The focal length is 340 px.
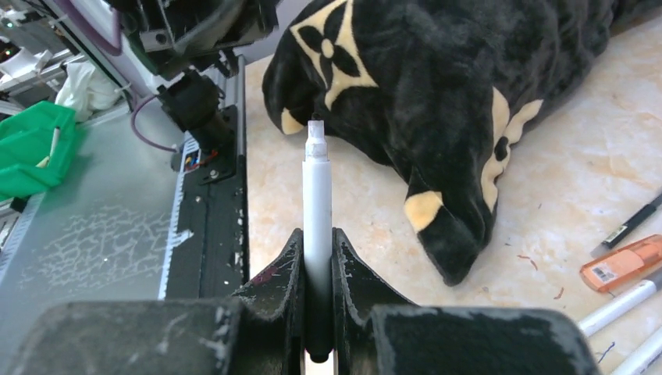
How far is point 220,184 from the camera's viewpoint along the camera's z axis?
564 millimetres

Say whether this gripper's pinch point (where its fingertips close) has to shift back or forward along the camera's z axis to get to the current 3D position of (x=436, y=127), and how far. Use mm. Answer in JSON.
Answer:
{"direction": "forward", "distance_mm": 179}

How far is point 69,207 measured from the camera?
2.172ft

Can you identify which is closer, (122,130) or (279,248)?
(279,248)

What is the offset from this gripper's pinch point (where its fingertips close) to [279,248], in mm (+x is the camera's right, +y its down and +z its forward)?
(-65, 58, 305)

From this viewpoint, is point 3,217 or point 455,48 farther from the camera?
point 3,217

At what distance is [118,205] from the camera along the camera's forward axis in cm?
61.4

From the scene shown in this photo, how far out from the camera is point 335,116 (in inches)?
18.15

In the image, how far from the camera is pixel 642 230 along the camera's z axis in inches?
13.03

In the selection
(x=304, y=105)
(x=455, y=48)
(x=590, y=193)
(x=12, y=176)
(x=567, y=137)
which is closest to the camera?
(x=455, y=48)

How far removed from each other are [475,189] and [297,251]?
0.27 m

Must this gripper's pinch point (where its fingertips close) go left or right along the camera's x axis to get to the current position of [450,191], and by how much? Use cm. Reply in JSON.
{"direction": "right", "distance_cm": 12.4}

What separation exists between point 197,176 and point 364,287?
560 mm

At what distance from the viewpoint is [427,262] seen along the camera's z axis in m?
0.38

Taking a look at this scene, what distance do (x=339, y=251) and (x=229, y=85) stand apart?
2.380 ft

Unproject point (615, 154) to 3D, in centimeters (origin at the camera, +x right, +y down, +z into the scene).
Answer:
(32.9, -4.1, 38.6)

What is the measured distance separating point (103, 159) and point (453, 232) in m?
0.74

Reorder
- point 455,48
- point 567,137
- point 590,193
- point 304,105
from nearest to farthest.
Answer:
point 455,48
point 590,193
point 567,137
point 304,105

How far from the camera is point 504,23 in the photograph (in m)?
0.34

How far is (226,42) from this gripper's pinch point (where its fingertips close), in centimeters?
13.4

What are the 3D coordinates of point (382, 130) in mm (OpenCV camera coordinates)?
(62, -71, 407)

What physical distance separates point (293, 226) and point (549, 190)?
0.32 metres

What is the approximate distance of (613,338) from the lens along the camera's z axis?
29.0 centimetres

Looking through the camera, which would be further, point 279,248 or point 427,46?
point 279,248

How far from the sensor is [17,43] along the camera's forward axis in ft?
3.87

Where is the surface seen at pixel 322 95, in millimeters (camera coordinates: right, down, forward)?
(-13, -131, 471)

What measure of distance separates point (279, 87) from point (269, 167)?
0.419ft
